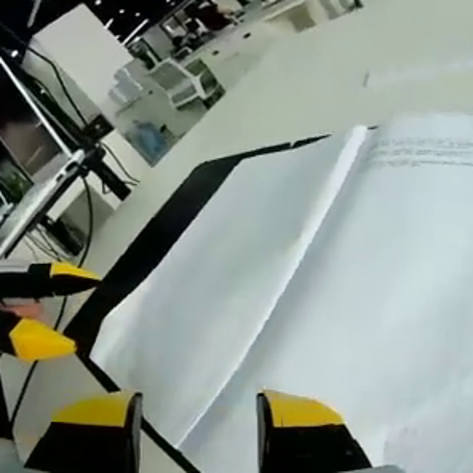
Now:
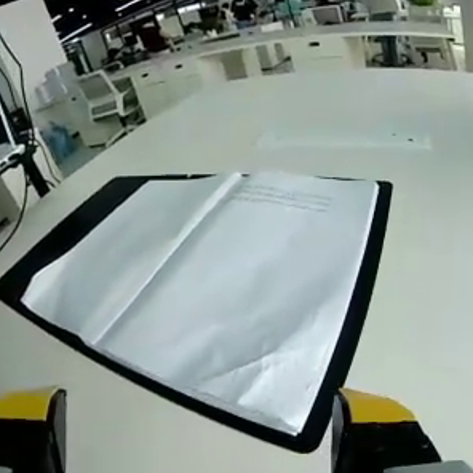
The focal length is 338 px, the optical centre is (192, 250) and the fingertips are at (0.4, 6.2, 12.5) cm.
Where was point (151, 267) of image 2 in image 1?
[270, 289]
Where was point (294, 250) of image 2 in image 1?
out of view
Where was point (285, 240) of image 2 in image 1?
out of view
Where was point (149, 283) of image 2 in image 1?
[272, 315]
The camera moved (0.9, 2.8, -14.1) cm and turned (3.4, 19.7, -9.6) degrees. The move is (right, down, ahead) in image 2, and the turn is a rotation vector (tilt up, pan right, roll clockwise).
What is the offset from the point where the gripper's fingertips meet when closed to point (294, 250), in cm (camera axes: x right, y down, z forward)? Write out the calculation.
Match in image 1: out of view, so can't triangulate
Depth ≈ 30.4 cm
Right of the camera ≈ 9.5 cm
Down from the camera ≈ 0.0 cm
From the fingertips = (right, down, depth) - fingertips = (9.5, 0.0, 30.4) - (0.4, 6.2, 12.5) = (9.1, -6.2, 17.9) cm
Is that point where the fingertips would close? no
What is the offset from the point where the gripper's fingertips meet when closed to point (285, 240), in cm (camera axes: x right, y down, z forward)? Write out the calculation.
Match in image 1: out of view, so can't triangulate
Depth ≈ 31.9 cm
Right of the camera ≈ 9.0 cm
Down from the camera ≈ -0.9 cm
From the fingertips = (right, down, depth) - fingertips = (9.0, -0.9, 31.9) - (0.4, 6.2, 12.5) = (8.6, -7.1, 19.4) cm
Is that point where the fingertips would close? no
